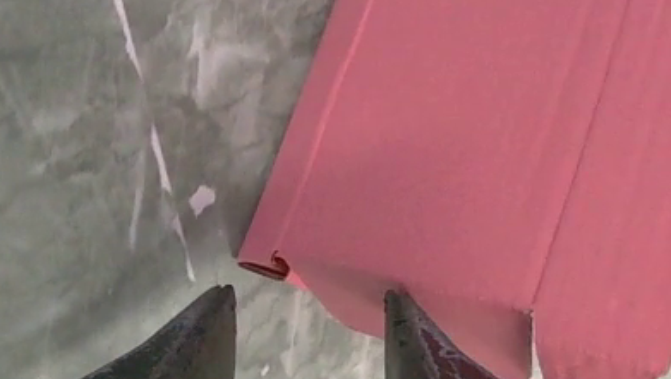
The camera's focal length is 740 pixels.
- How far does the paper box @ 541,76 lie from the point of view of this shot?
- roughly 140 millimeters
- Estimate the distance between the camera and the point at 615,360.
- roughly 112 millimeters
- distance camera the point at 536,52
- roughly 143 millimeters
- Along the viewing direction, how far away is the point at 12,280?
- roughly 170 millimeters
